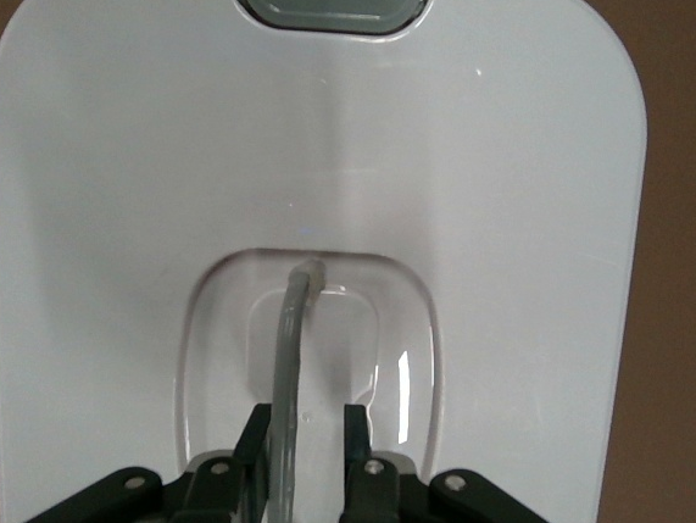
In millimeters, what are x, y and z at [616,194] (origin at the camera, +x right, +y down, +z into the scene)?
(96, -24, 170)

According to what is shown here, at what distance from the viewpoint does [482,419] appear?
0.589 feet

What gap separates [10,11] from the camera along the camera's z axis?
6.28 inches

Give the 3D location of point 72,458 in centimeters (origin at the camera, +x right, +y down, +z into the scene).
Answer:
(-10.7, 7.7, 17.9)

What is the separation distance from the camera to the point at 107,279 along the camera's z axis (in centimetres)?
17.0

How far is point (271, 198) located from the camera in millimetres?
167

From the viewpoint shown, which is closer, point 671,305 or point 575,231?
point 575,231

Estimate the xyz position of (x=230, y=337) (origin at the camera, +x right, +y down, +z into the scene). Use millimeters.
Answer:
(-44, 28, 175)

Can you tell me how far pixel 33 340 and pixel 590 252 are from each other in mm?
208

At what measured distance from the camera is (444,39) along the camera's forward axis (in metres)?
0.16

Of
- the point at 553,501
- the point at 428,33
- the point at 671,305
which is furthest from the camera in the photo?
the point at 671,305

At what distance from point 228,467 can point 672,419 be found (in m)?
0.34

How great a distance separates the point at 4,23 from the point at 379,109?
132mm

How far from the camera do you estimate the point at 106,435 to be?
178 mm

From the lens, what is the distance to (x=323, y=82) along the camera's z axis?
0.528ft

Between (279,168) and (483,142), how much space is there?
0.07 m

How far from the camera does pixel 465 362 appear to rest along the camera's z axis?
177mm

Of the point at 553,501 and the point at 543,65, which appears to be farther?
the point at 553,501

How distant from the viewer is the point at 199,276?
17.1 cm

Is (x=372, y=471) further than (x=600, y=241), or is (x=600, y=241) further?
(x=600, y=241)

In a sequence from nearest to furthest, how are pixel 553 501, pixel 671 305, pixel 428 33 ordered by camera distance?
1. pixel 428 33
2. pixel 553 501
3. pixel 671 305

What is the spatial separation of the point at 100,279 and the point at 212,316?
0.04m

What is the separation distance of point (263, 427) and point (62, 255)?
0.10 metres
